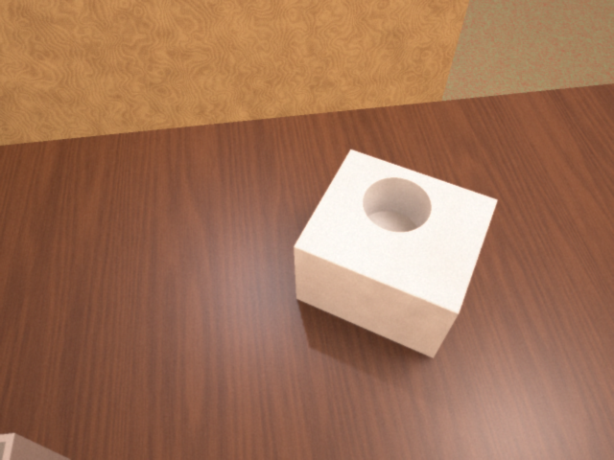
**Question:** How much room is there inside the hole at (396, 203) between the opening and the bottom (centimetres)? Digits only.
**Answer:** 3.3

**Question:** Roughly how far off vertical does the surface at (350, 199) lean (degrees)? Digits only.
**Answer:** 90

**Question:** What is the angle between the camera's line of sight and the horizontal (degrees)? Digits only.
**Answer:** 56

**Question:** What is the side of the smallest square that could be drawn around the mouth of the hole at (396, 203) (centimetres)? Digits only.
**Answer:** 3.8

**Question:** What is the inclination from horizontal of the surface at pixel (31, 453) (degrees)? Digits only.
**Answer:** 90

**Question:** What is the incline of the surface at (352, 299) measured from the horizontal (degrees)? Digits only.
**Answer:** 90

